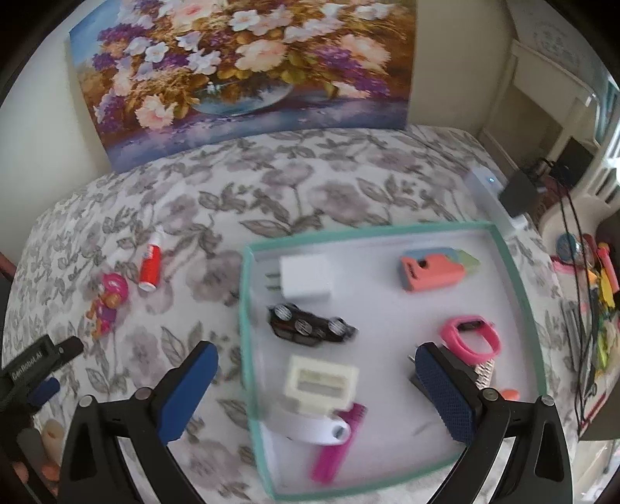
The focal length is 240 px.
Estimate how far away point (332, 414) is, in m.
0.152
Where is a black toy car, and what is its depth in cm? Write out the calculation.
Position in the image: (310, 328)
Endpoints: (268, 315), (349, 340)
Size in pixels = sqrt((349 - 268)**2 + (340 - 315)**2) = 85 px
True size ~ 6.7 cm
Distance from the camera = focal length * true size / size in pixels = 240 * 6.7 / 85 = 18.9 cm
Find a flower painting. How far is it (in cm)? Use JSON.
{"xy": [240, 74], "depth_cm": 25.6}
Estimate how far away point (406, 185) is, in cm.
28.9
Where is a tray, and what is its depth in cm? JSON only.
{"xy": [245, 349], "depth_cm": 17.6}
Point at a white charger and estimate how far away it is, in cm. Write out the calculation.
Position in the image: (307, 276)
Endpoints: (280, 280), (332, 277)
Size in pixels = sqrt((332 - 280)**2 + (280 - 277)**2) = 52 px
True size ~ 4.5 cm
Distance from the camera = focal length * true size / size in pixels = 240 * 4.5 / 52 = 20.8 cm
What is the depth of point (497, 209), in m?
0.251
